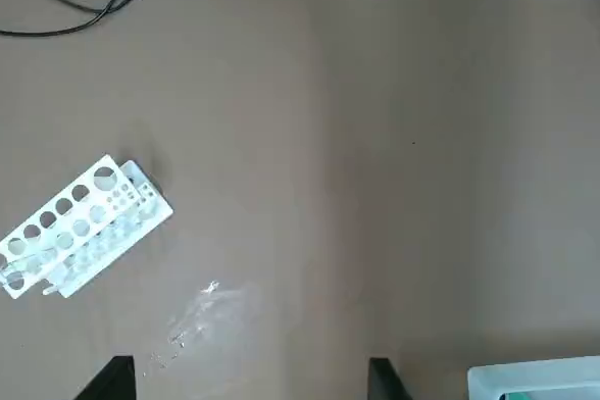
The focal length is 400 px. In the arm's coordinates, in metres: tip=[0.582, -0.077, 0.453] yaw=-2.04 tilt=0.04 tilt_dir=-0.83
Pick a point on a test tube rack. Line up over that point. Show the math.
Test tube rack: at (72, 230)
Spot straight below the gripper: (270, 243)
Offset right in the image ≈ -0.250 m
Offset up in the image ≈ 0.027 m
Image right, in the arm's axes = (cos(yaw), sin(yaw)) = (cos(-2.04), sin(-2.04)) = (-0.452, -0.892)
Image up, in the arm's axes = (-sin(yaw), cos(yaw)) = (0.892, -0.452)
Move = offset right × image right + offset up × image up = -0.250 × (-0.452, -0.892) + 0.027 × (0.892, -0.452) = (0.137, 0.211) m
Goal = tip + move = (0.582, -0.077) + (0.137, 0.211) = (0.719, 0.134) m
Length of the move = √(0.137² + 0.211²) = 0.252 m
Lined up before moving (within 0.02 m)? 0.252 ≥ 0.02, so no
